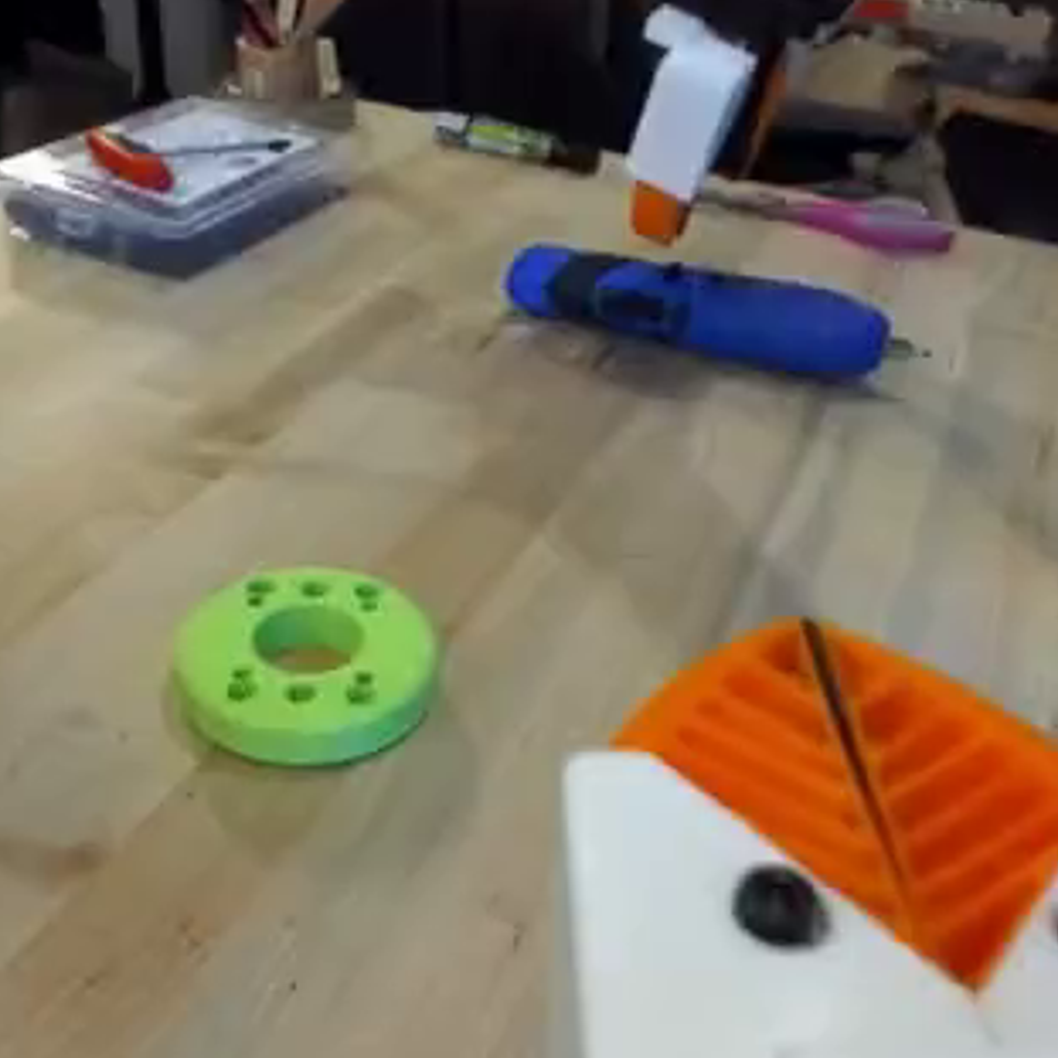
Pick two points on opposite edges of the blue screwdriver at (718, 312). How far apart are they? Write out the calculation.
Physical size ≈ 23.8 cm
Endpoints: (507, 270), (917, 352)
Size in pixels = √((917 − 507)² + (352 − 270)²) = 418 px
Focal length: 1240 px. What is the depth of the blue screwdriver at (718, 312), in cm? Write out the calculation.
Depth = focal length × physical size / size in pixels = 1240 × 23.8 / 418 = 70.6 cm
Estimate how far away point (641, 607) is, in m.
0.486
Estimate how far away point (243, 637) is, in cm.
42.2
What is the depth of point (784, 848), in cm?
12.1
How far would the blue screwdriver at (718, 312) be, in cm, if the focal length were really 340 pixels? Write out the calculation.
Depth = focal length × physical size / size in pixels = 340 × 23.8 / 418 = 19.4 cm
